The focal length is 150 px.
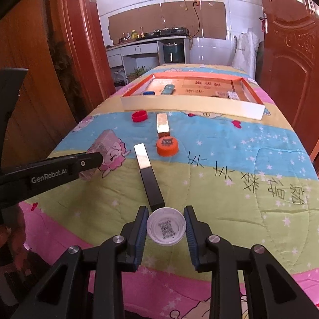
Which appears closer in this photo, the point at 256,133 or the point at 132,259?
the point at 132,259

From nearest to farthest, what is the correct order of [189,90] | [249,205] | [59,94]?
[249,205], [59,94], [189,90]

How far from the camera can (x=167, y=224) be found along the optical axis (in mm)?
106

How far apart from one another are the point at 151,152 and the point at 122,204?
3.28 inches

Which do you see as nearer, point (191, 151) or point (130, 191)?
point (130, 191)

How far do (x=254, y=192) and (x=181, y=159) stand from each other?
0.101 m

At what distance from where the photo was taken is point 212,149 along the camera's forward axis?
19.9 cm

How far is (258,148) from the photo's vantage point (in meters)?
0.189

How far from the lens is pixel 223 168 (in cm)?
17.2

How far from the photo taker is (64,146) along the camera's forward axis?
10.48 inches

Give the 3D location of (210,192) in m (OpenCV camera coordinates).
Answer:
(0.055, 0.035, 0.153)

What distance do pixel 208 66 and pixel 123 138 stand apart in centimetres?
67.6

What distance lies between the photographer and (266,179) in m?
0.151

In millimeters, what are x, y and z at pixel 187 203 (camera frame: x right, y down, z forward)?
(28, 45, 148)

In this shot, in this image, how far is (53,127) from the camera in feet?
0.958

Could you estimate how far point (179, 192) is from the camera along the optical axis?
15.9cm

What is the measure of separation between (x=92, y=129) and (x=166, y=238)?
27.0 centimetres
